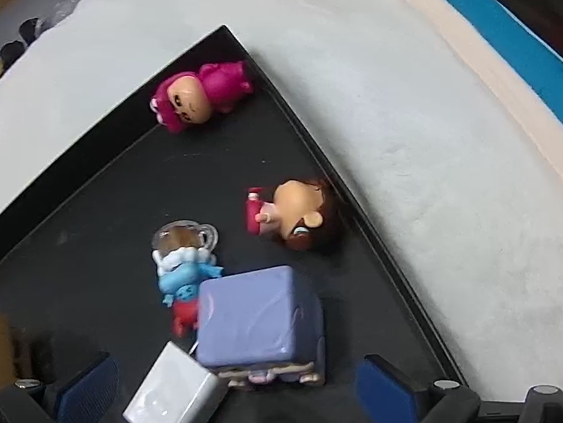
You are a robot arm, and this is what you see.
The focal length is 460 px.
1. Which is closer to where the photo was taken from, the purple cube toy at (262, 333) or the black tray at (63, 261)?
the purple cube toy
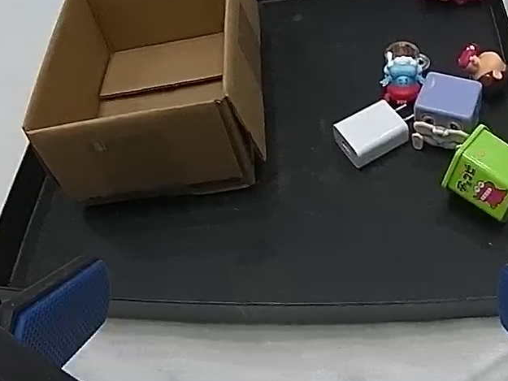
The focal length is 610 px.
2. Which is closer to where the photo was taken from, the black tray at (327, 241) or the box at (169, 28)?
the black tray
